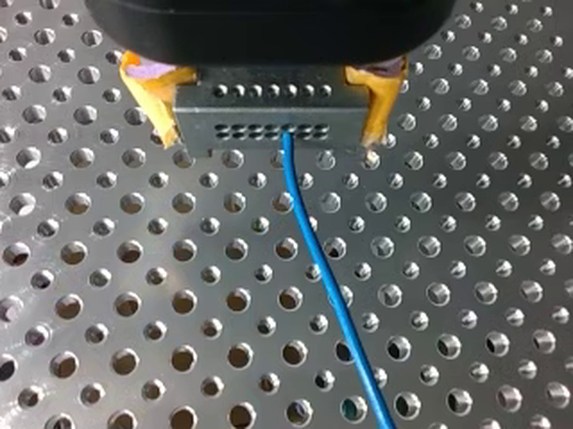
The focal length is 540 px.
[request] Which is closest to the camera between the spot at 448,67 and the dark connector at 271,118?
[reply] The dark connector at 271,118.
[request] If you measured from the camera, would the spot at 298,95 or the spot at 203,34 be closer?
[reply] The spot at 203,34.
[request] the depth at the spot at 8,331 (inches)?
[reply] 7.4 in.
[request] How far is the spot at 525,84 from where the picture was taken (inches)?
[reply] 10.5 in.
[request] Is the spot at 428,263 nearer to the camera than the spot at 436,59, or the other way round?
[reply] The spot at 428,263.
